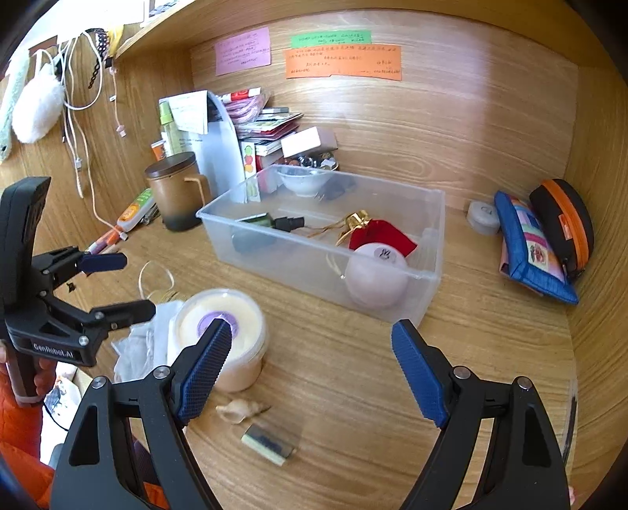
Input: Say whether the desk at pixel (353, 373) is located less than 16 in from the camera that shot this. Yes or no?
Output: Yes.
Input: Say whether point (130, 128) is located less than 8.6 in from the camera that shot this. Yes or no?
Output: No.
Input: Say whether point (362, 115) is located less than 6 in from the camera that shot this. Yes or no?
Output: No.
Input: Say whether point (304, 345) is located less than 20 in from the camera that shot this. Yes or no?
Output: Yes.
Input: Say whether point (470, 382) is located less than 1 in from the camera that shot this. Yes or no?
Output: No.
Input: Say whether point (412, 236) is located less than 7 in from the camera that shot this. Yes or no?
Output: No.
